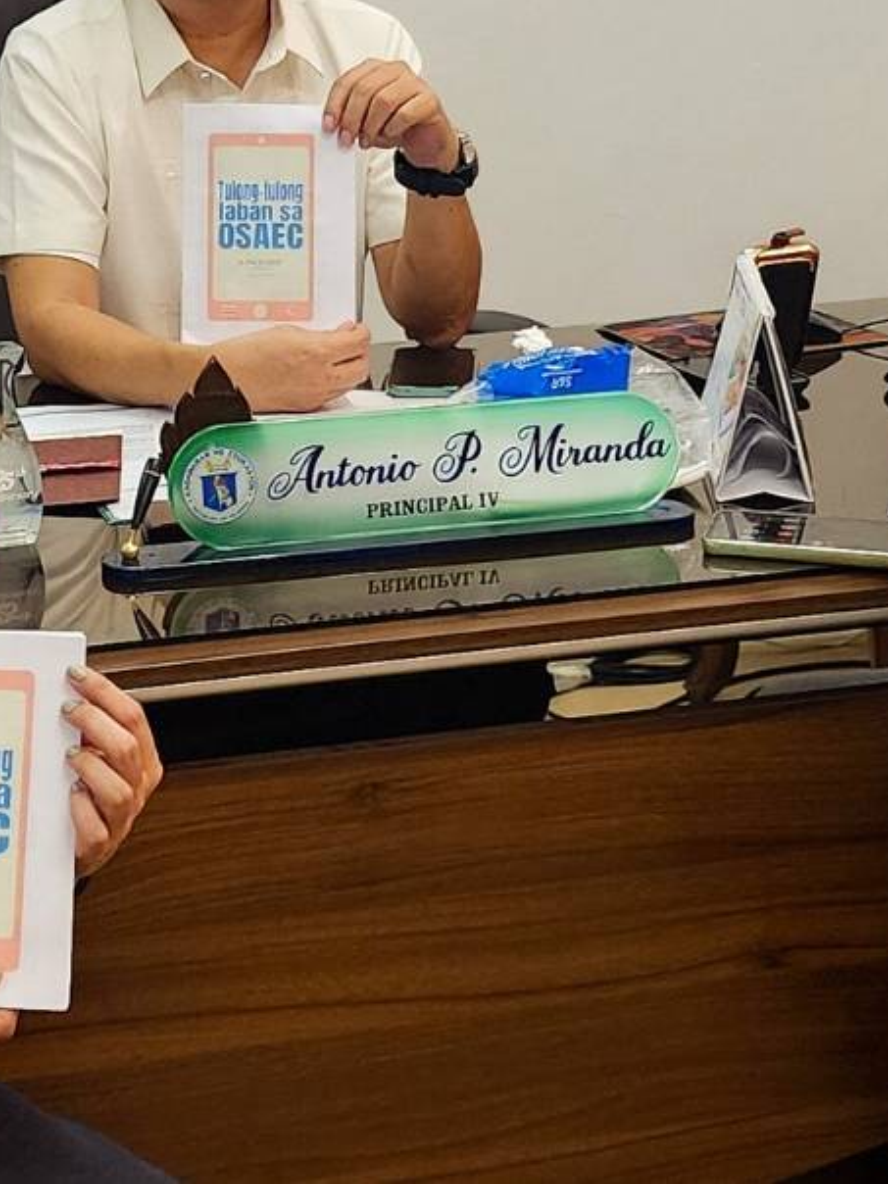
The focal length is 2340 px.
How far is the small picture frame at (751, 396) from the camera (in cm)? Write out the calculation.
Opposite edges: (743, 252), (786, 510)
Real span across the view ≈ 22.6 cm
Apparent span = sqrt((786 - 743)^2 + (510 - 252)^2) = 262 px
Depth = focal length * real span / apparent span = 2340 * 22.6 / 262 = 201.8 cm
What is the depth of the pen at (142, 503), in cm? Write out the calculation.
Opposite edges: (160, 459), (123, 562)
Real span across the view ≈ 8.9 cm
Apparent span = sqrt((160 - 123)^2 + (562 - 459)^2) = 109 px
Depth = focal length * real span / apparent span = 2340 * 8.9 / 109 = 191.1 cm
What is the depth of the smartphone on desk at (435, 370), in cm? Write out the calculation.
Opposite edges: (388, 370), (476, 371)
Real span across the view ≈ 9.2 cm
Apparent span = sqrt((476 - 388)^2 + (371 - 370)^2) = 88 px
Depth = focal length * real span / apparent span = 2340 * 9.2 / 88 = 244.6 cm
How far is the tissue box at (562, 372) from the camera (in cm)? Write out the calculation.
Opposite edges: (476, 379), (631, 367)
Real span across the view ≈ 13.6 cm
Apparent span = sqrt((631 - 476)^2 + (379 - 367)^2) = 155 px
Depth = focal length * real span / apparent span = 2340 * 13.6 / 155 = 205.3 cm
